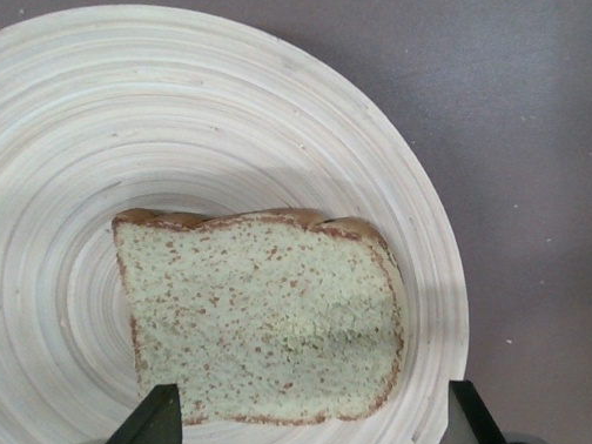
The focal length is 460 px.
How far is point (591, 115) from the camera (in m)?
0.239
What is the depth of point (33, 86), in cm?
20.8
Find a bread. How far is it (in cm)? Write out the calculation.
Pixel: (260, 323)
Edges: (130, 317), (404, 317)
Apparent size = 404 − 130 = 274 px
True size ≈ 14.2 cm
Distance from the camera = focal length × true size ÷ apparent size = 460 × 14.2 ÷ 274 = 23.8 cm
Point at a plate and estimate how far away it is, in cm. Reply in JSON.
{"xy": [201, 106], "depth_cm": 21.2}
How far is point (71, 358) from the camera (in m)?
0.260
